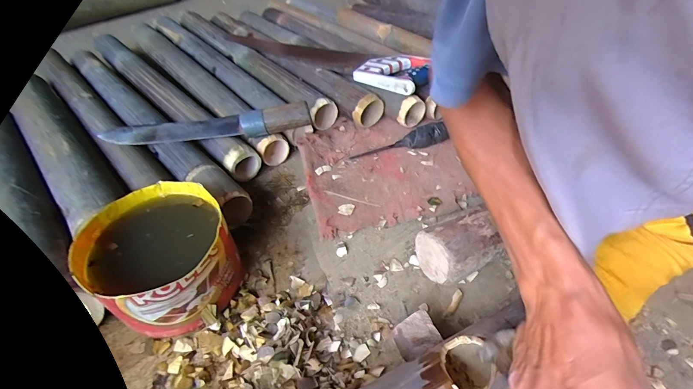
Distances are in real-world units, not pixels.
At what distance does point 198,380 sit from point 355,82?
523 mm

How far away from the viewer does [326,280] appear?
17.18 inches

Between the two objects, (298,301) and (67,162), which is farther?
(67,162)

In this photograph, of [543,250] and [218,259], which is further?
[218,259]

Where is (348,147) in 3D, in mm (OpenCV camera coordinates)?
(4, -83, 608)

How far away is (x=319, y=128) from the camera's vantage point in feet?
2.056

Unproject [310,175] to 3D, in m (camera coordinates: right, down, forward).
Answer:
(-0.057, -0.031, 0.549)

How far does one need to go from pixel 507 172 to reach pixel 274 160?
39.5cm

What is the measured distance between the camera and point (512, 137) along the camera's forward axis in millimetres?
276

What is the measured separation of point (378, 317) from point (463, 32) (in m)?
0.311

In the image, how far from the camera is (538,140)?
0.606 ft

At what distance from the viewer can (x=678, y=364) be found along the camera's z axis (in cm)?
37.3

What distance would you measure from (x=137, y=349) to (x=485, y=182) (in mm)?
400

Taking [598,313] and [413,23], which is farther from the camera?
[413,23]

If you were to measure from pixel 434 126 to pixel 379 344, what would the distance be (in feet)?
1.208

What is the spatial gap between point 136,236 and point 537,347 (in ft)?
1.314

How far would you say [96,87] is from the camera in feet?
2.248

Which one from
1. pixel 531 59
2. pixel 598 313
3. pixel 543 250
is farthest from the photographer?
pixel 543 250

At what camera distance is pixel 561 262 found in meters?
0.237

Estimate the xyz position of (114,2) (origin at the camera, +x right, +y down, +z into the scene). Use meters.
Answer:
(-0.834, -0.693, 1.230)

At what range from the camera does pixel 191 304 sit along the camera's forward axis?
1.159 ft

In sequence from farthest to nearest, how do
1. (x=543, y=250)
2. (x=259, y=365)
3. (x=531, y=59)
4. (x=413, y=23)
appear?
(x=413, y=23), (x=259, y=365), (x=543, y=250), (x=531, y=59)

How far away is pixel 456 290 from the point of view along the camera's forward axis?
427mm
